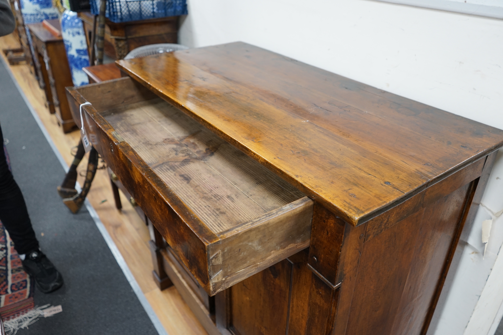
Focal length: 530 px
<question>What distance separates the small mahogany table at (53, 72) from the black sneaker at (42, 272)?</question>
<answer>About 5.3 ft apart.</answer>
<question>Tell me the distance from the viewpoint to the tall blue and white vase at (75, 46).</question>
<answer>I'd estimate 10.8 ft.</answer>
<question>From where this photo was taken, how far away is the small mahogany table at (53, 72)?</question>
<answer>Close to 11.7 ft.</answer>
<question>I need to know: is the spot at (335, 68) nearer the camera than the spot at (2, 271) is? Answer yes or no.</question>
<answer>Yes.</answer>
